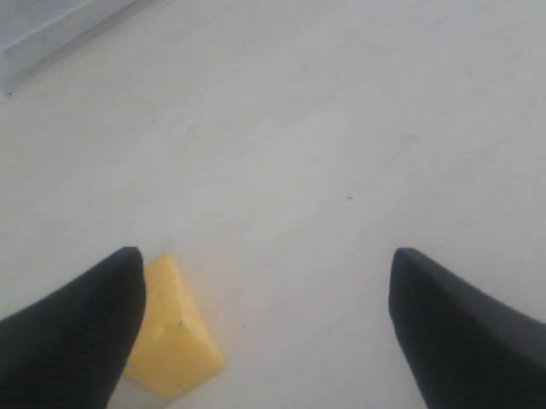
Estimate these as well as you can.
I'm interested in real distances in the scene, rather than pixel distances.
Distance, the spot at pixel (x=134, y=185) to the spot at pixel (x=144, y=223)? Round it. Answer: around 0.03 meters
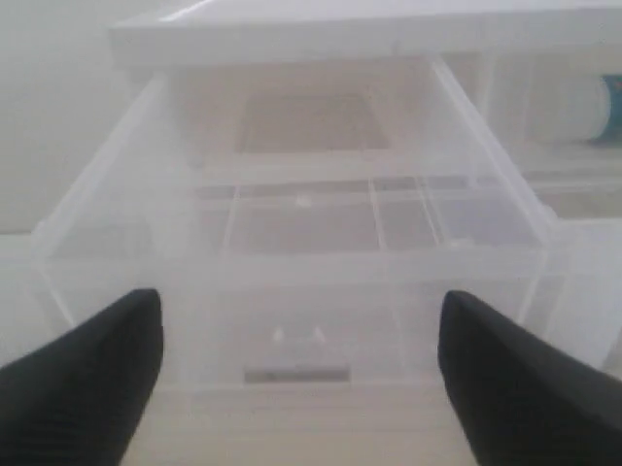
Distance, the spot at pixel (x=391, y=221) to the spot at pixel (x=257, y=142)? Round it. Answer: around 0.09 meters
